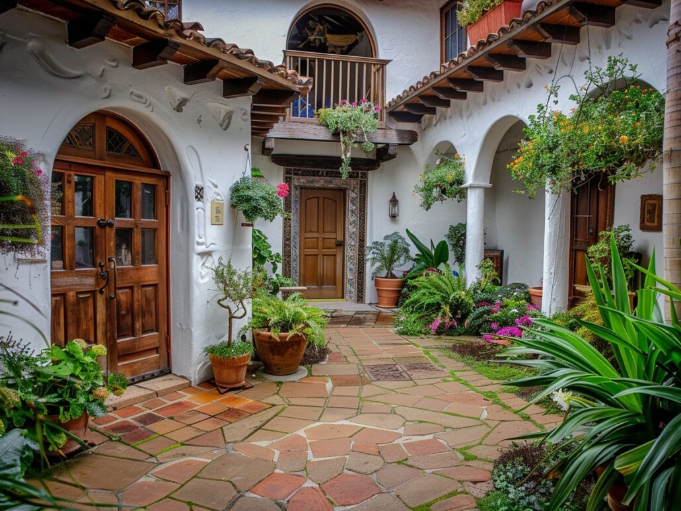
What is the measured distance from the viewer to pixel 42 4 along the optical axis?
319cm

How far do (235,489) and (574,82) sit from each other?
466 cm

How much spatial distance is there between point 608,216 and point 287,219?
16.6 ft

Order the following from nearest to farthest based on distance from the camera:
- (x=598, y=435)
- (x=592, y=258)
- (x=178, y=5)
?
(x=598, y=435), (x=592, y=258), (x=178, y=5)

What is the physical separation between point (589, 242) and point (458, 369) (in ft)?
9.29

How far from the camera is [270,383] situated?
4.63m

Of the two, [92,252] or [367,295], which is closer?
[92,252]

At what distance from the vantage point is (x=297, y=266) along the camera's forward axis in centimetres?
906

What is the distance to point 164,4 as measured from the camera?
7928 mm

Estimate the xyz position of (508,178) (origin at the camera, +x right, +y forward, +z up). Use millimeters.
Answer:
(3013, 8990, 1387)

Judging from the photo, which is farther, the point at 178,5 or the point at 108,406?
the point at 178,5

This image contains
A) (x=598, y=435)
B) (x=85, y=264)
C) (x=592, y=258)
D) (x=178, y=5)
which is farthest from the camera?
(x=178, y=5)

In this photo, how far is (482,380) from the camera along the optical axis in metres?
4.73

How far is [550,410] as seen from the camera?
12.6 feet

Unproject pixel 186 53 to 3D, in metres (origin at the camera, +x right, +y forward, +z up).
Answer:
(-1.14, 3.80, 1.50)

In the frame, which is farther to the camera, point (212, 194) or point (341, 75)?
point (341, 75)

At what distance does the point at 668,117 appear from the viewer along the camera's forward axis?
7.62 ft

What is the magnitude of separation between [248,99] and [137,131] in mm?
1145

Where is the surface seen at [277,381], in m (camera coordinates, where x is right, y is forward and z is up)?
(-0.58, 4.69, -1.16)

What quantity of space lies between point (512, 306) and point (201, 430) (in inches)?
164

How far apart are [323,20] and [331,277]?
500 centimetres

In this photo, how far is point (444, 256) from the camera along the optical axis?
845 centimetres

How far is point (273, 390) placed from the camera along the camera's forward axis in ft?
14.6
